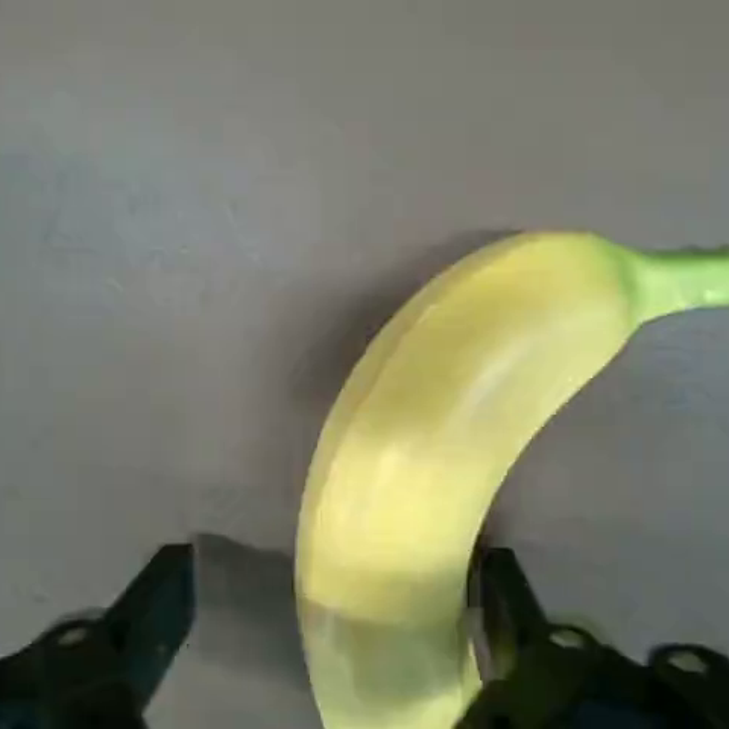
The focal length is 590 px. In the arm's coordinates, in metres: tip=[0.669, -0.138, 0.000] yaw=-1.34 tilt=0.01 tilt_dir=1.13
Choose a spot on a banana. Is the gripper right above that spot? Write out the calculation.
Banana: at (506, 334)
Going straight down, the gripper lands at: (340, 563)
Offset right in the picture ≈ 0.036 m
Offset up in the picture ≈ 0.062 m
Picture right, in the arm's axes = (cos(yaw), sin(yaw)) = (cos(-1.34), sin(-1.34)) = (0.229, -0.973)
Picture up, in the arm's axes = (-sin(yaw), cos(yaw)) = (0.973, 0.229)
Move = offset right × picture right + offset up × picture up = 0.036 × (0.229, -0.973) + 0.062 × (0.973, 0.229) = (0.069, -0.021) m
New position = tip + move = (0.669, -0.138) + (0.069, -0.021) = (0.738, -0.159) m
Distance to move = √(0.069² + (-0.021)²) = 0.072 m
Lined up (within 0.02 m)? 0.072 ≥ 0.02, so no
